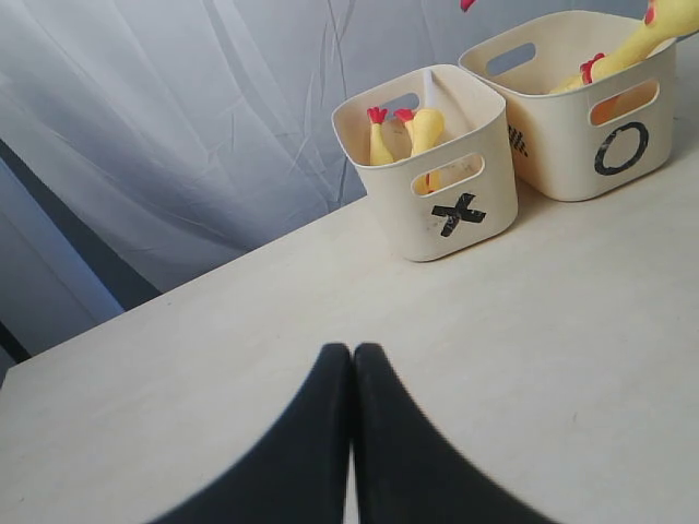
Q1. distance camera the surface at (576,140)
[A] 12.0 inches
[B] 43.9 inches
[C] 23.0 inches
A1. [C]

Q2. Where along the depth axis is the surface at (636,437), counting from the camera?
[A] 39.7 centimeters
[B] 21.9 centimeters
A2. [A]

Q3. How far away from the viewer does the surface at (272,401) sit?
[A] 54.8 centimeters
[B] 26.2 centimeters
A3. [A]

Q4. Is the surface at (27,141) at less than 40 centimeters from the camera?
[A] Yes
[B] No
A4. [B]

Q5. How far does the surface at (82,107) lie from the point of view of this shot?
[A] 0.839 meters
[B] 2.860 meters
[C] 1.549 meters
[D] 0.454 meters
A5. [A]

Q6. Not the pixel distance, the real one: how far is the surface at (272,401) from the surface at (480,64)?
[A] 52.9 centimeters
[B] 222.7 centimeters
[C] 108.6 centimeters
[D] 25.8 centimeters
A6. [A]

